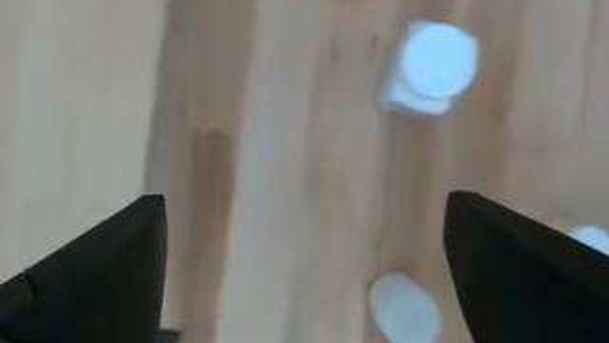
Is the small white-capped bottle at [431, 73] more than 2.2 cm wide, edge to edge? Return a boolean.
true
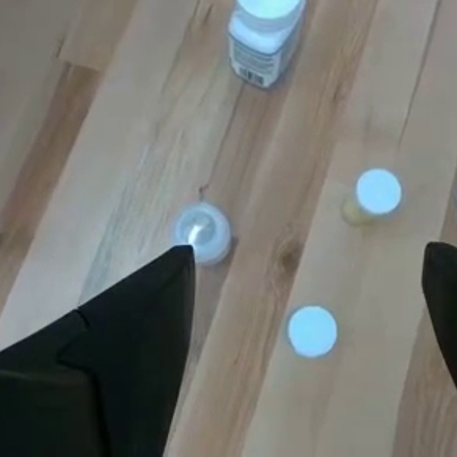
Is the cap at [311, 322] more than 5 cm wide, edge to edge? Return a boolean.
false
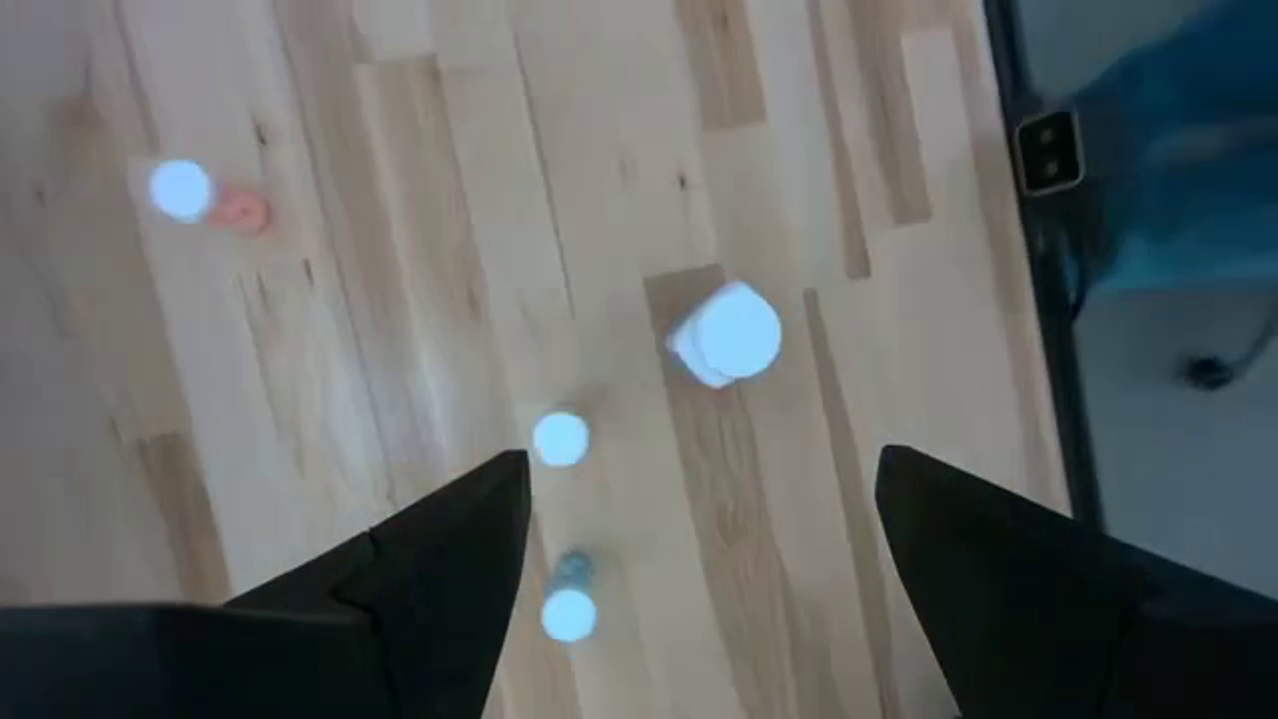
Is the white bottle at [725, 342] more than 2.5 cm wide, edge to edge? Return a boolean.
true
